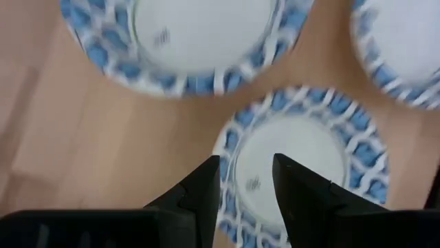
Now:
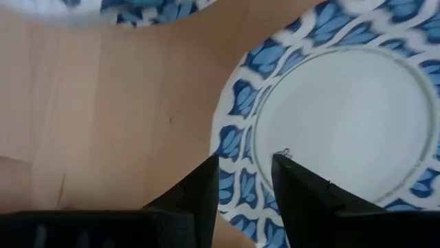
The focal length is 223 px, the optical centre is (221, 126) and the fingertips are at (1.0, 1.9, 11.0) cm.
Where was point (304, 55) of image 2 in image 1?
[267, 118]
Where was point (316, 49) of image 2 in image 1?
[274, 115]
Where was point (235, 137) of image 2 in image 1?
[224, 165]
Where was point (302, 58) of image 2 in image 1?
[266, 120]
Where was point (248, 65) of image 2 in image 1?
[236, 119]
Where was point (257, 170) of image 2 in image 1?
[236, 192]
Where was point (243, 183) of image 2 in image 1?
[227, 199]
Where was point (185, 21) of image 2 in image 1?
[197, 100]
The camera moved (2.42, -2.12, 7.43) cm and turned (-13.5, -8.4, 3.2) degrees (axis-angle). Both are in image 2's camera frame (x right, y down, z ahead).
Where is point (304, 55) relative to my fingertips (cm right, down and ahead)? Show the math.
Match in image 1: (267, 118)
Lens distortion: small
With the camera's turn undone = (267, 118) rotated by (13.5, 8.4, -3.2) degrees = (303, 58)
Shift in y = 58 - 55 = 3 px, too small to triangulate
Estimated depth: about 13.3 cm
Right of the camera = (x - centre x) * depth / focal length = (304 - 221) * 13.3 / 223 = 5.0 cm
Down from the camera = (y - centre y) * depth / focal length = (55 - 126) * 13.3 / 223 = -4.2 cm
Offset = (right, down, depth) - fingertips = (5.0, -4.2, 13.3) - (1.0, 1.9, 11.0) = (4.0, -6.1, 2.3) cm
Would the fingertips close on that exact spot? no
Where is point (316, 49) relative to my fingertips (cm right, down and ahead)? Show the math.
Match in image 1: (274, 115)
Lens distortion: small
With the camera's turn undone = (274, 115) rotated by (13.5, 8.4, -3.2) degrees = (311, 54)
Shift in x = 311 - 316 = -5 px, too small to triangulate
Estimated depth: about 13.3 cm
Right of the camera = (x - centre x) * depth / focal length = (316 - 221) * 13.3 / 223 = 5.7 cm
Down from the camera = (y - centre y) * depth / focal length = (49 - 126) * 13.3 / 223 = -4.6 cm
Offset = (right, down, depth) - fingertips = (5.7, -4.6, 13.3) - (1.0, 1.9, 11.0) = (4.7, -6.5, 2.3) cm
Would the fingertips close on that exact spot? no
